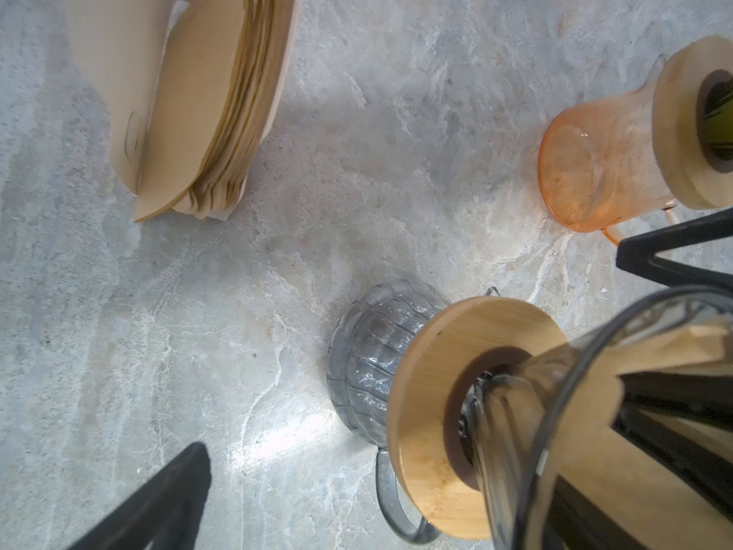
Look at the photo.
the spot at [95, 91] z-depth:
17.5 cm
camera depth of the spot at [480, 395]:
13.1 cm
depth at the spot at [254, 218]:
20.4 cm
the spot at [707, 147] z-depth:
19.8 cm
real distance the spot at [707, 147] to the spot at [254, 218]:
28.9 cm
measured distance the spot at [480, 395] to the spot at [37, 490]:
24.6 cm
